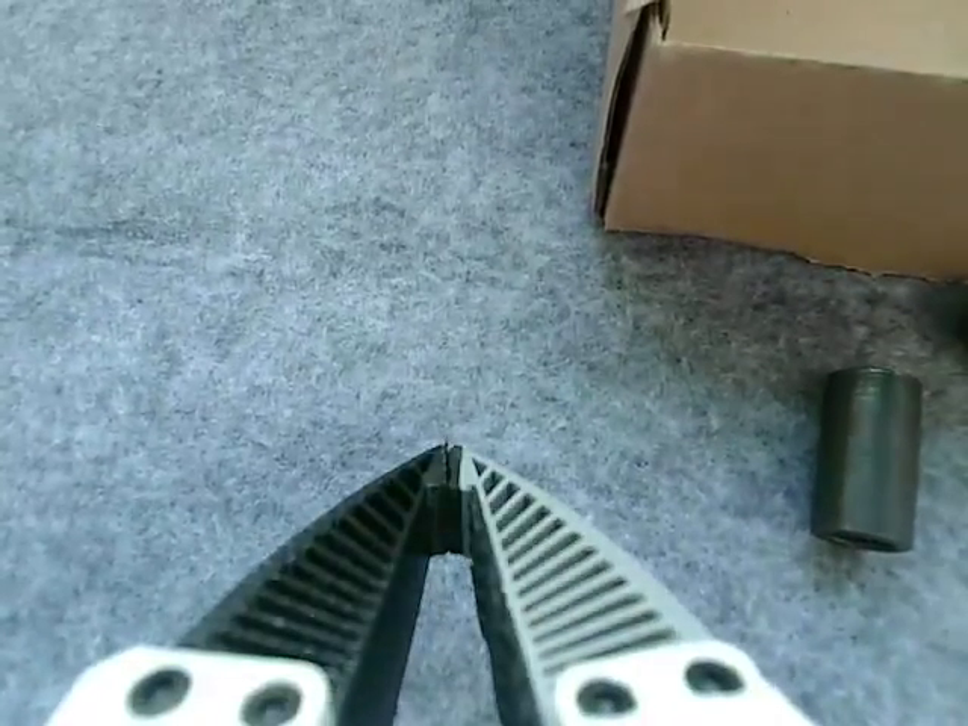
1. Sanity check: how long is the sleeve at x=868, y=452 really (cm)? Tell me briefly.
The actual length of the sleeve at x=868, y=452 is close to 3.5 cm.
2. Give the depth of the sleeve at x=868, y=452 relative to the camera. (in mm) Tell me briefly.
Along the camera's viewing axis, the sleeve at x=868, y=452 is 129 mm out.
